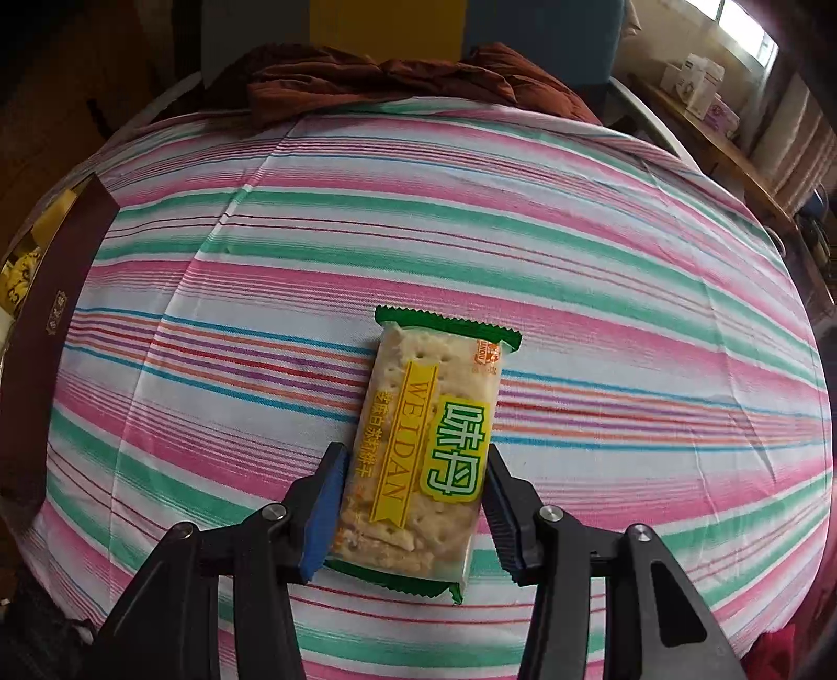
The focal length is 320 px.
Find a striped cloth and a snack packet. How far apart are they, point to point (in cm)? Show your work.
Striped cloth: pixel (664, 395), depth ≈ 13.4 cm
Snack packet: pixel (414, 485), depth ≈ 9.6 cm
Offset across the image ≈ 13.8 cm
Depth offset = 13.4 - 9.6 = 3.8 cm
Straight-line distance = sqrt(offset across the image^2 + depth offset^2) = sqrt(13.8^2 + 3.8^2) = 14.3 cm
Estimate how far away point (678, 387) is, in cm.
13.6
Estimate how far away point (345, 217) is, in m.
0.17
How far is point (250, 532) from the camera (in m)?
0.07
